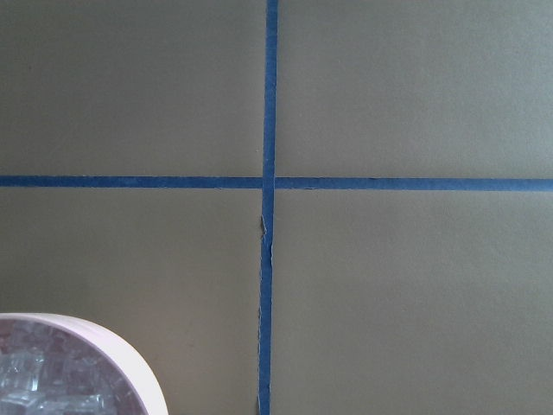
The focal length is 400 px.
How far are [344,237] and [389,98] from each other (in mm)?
125

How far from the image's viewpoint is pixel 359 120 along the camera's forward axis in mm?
344

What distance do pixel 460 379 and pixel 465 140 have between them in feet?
0.654

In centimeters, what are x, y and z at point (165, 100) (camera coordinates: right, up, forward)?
(-9.9, 9.3, 35.4)

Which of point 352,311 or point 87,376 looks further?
point 352,311

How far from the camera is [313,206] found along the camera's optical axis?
342 mm

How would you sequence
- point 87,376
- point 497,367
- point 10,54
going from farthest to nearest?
point 10,54, point 497,367, point 87,376

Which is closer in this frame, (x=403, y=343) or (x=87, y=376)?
(x=87, y=376)

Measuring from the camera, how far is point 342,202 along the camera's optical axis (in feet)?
1.119

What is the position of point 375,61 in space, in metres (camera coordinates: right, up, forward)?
(0.085, 0.125, 0.346)

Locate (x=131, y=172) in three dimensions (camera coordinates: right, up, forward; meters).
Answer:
(-0.128, 0.030, 0.352)

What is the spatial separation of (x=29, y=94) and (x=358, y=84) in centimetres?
29.4

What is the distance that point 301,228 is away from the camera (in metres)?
0.342

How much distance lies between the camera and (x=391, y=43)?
346 mm

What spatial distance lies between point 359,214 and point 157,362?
214 millimetres

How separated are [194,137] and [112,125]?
75mm

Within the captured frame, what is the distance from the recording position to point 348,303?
337 millimetres

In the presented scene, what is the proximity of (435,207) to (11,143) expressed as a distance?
37.8 cm

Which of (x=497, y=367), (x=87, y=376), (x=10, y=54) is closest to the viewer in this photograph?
(x=87, y=376)

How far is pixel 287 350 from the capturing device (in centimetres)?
33.8

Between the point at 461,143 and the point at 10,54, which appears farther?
the point at 10,54

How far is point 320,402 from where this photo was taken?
0.335m

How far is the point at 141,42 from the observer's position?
1.173ft
